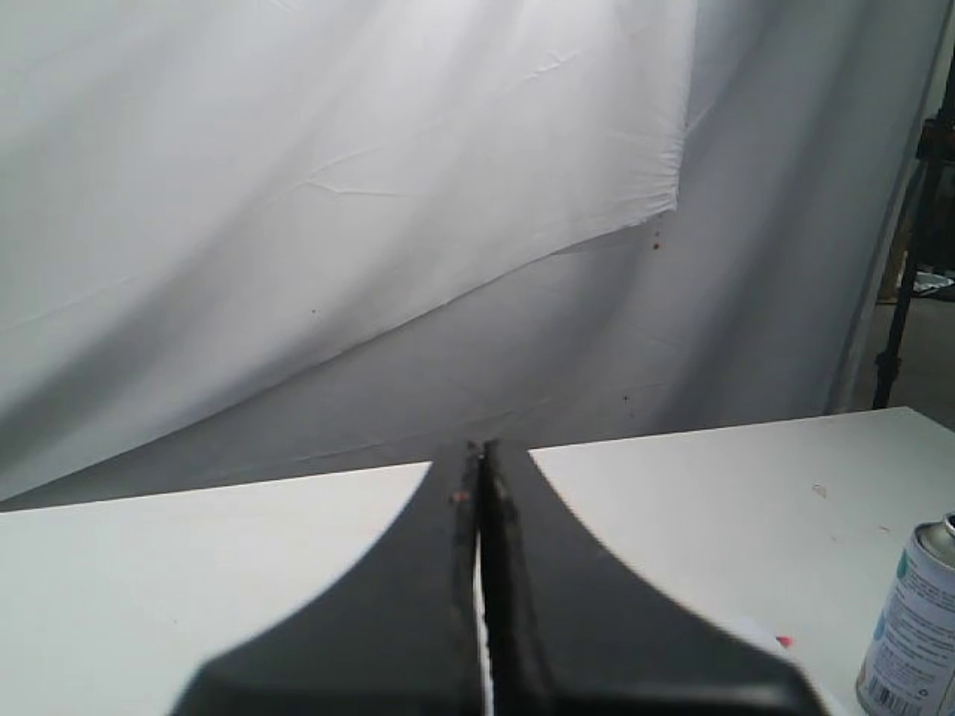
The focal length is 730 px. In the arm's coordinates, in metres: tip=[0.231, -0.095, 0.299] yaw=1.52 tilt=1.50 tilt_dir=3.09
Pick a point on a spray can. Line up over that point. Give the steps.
Spray can: at (913, 618)
Where the gripper would land: below the picture
Offset right in the picture ≈ 0.290 m
Offset up in the picture ≈ 0.237 m
Picture right, in the arm's axes = (cos(yaw), sin(yaw)) = (cos(1.52), sin(1.52)) = (0.051, 0.999)
Picture up, in the arm's axes = (-sin(yaw), cos(yaw)) = (-0.999, 0.051)
Move = offset right × picture right + offset up × picture up = 0.290 × (0.051, 0.999) + 0.237 × (-0.999, 0.051) = (-0.222, 0.302) m
Target = tip + move = (0.231, -0.095) + (-0.222, 0.302) = (0.009, 0.207) m
Distance to move = √((-0.222)² + 0.302²) = 0.375 m
Lined up before moving (within 0.02 m)? 0.375 ≥ 0.02, so no
